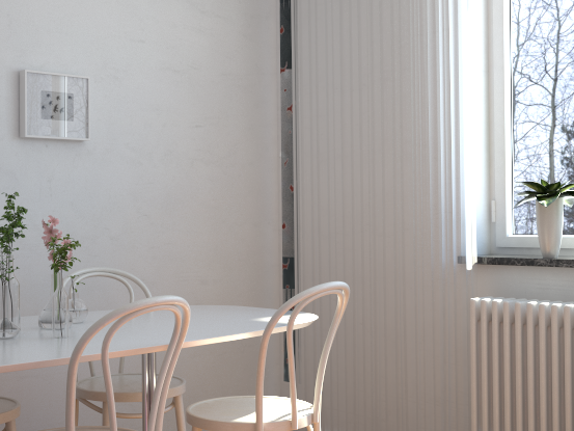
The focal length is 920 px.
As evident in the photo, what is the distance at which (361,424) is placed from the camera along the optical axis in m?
4.28

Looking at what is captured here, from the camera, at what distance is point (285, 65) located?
15.4 ft

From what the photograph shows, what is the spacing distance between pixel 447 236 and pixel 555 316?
65cm

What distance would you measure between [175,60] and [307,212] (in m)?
0.96

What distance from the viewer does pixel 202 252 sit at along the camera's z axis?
437cm

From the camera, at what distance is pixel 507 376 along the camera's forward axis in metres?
3.56

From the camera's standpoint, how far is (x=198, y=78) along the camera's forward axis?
14.3ft

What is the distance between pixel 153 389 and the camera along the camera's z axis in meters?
2.95

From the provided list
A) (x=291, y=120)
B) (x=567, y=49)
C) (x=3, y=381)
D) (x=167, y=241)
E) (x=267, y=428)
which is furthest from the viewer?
(x=291, y=120)

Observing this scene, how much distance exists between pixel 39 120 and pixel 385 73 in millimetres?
1530

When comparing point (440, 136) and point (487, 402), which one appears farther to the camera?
point (440, 136)

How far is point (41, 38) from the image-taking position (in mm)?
3755

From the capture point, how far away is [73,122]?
381cm

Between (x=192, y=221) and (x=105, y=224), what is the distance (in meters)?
0.49

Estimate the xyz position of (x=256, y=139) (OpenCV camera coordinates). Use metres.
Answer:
(-0.15, -0.38, 4.63)

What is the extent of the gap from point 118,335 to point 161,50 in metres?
1.93

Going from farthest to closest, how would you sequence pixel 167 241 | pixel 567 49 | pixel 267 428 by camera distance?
pixel 167 241 → pixel 567 49 → pixel 267 428

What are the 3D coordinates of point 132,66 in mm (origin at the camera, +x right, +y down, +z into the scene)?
(-693, -665, 4084)

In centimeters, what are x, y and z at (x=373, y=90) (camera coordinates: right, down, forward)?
(39, -56, 418)

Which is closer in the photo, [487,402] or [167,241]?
[487,402]

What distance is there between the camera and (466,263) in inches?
152

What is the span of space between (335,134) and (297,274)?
72cm

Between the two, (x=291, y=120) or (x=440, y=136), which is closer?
(x=440, y=136)
